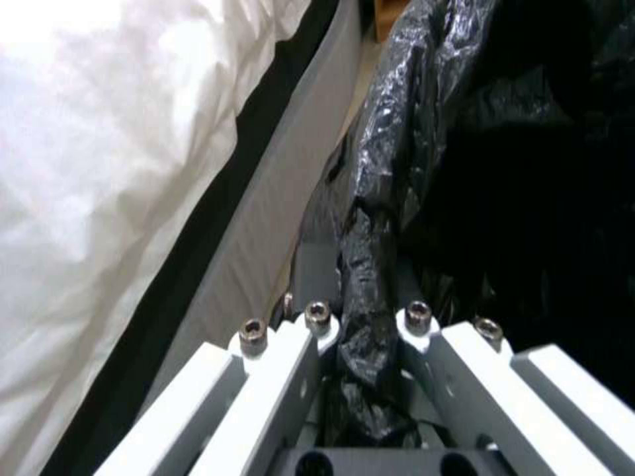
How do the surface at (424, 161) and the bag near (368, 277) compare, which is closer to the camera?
the bag near (368, 277)

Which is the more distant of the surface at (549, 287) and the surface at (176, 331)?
the surface at (176, 331)

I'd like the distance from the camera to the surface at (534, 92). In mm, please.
170 mm

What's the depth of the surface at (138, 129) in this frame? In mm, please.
305 mm

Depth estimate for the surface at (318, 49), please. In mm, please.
926 mm

